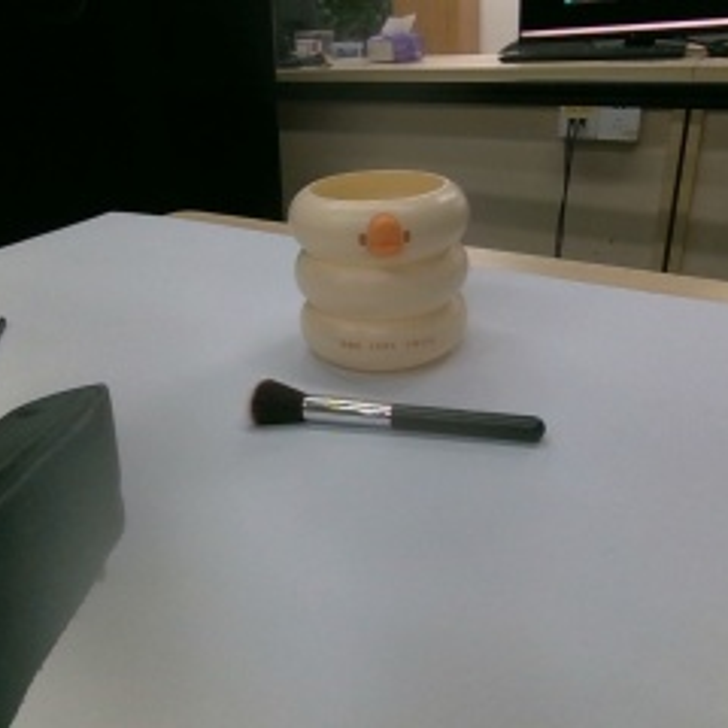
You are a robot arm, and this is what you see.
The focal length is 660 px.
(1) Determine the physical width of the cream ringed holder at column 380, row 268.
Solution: about 97 millimetres
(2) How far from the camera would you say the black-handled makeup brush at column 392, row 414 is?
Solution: about 328 millimetres
